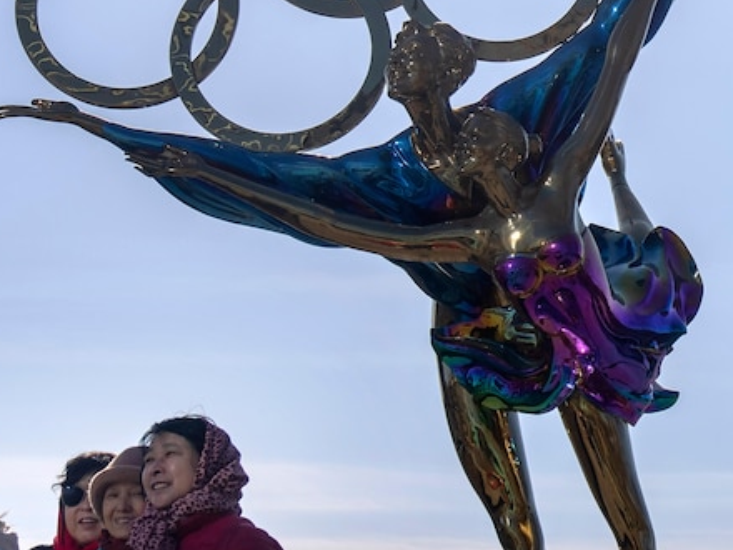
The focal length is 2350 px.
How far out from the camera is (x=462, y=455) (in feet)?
32.4

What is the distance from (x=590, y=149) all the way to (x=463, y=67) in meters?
0.62

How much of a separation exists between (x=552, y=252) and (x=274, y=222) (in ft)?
3.98

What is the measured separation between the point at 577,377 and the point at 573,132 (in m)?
0.99

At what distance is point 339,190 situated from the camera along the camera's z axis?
983 cm

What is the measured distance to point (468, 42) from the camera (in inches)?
383

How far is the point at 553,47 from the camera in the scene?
1005 cm

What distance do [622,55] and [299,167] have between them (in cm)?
141

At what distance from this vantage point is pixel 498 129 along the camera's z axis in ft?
31.1

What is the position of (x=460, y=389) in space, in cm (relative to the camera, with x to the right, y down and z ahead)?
(39, 47, 982)

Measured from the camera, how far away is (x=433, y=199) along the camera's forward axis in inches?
383

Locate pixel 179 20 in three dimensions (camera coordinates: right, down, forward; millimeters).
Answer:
(-815, -1106, 10189)

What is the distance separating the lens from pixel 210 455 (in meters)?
8.58

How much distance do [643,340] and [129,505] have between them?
2235 millimetres

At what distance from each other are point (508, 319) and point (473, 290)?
0.99 feet

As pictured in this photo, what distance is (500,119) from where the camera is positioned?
956 centimetres

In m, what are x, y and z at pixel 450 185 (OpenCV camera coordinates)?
(0.34, -0.36, 9.63)

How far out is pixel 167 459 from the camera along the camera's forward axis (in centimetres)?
859
